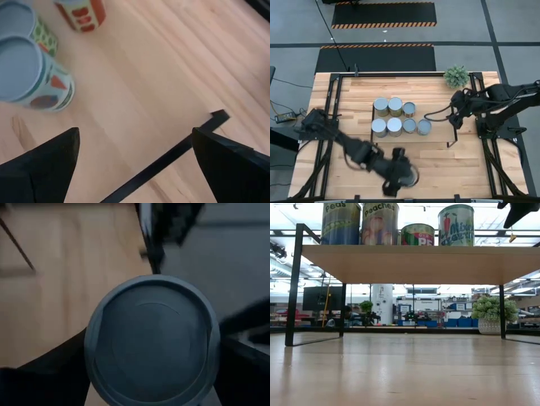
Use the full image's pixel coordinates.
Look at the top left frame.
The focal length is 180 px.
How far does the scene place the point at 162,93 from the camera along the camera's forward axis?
230mm

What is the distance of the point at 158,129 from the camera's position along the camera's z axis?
221mm

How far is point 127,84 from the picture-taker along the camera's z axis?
0.764 ft

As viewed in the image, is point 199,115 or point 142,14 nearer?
point 199,115

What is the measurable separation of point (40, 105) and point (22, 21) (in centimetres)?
10.0

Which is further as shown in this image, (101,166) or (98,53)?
(98,53)

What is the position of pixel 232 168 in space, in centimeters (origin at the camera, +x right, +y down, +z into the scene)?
(4.0, 2.7, 7.7)

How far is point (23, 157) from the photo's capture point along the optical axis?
0.065 metres

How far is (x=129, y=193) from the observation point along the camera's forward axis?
0.179 meters

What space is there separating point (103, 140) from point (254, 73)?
33.5cm

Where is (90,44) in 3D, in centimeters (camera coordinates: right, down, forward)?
(-6.1, -7.8, 24.6)

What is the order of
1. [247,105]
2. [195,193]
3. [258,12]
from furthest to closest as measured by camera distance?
1. [258,12]
2. [247,105]
3. [195,193]

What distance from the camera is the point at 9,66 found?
0.161 m

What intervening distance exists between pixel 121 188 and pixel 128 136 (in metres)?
0.060

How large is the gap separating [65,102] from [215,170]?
184 mm

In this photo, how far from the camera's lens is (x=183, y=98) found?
228mm

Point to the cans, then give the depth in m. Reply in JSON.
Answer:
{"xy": [13, 67], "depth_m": 0.160}

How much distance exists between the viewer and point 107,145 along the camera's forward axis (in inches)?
8.60
